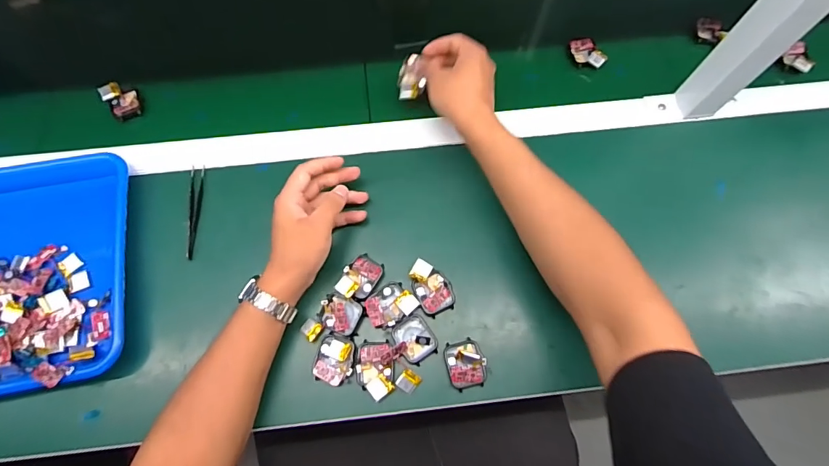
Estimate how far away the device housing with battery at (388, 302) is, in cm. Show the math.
Edges: (370, 322), (411, 291)
Physical span across the view ≈ 5.5 cm
Span in pixels = sqrt((411 - 370)^2 + (322 - 291)^2) = 51 px
Focal length ≈ 420 px
Distance = focal length * physical span / span in pixels = 420 * 5.5 / 51 = 45.3 cm
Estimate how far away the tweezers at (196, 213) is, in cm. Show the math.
Edges: (197, 168), (192, 259)
Physical span across the view ≈ 10.7 cm
Span in pixels = sqrt((197 - 192)^2 + (259 - 168)^2) = 91 px
Distance = focal length * physical span / span in pixels = 420 * 10.7 / 91 = 49.4 cm
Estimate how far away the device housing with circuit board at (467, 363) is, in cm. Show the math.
Edges: (467, 337), (480, 385)
Physical span across the view ≈ 5.1 cm
Span in pixels = sqrt((480 - 467)^2 + (385 - 337)^2) = 50 px
Distance = focal length * physical span / span in pixels = 420 * 5.1 / 50 = 42.8 cm
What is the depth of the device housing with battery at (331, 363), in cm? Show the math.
Edges: (343, 336), (328, 384)
Physical span across the view ≈ 5.2 cm
Span in pixels = sqrt((343 - 328)^2 + (384 - 336)^2) = 50 px
Distance = focal length * physical span / span in pixels = 420 * 5.2 / 50 = 43.7 cm
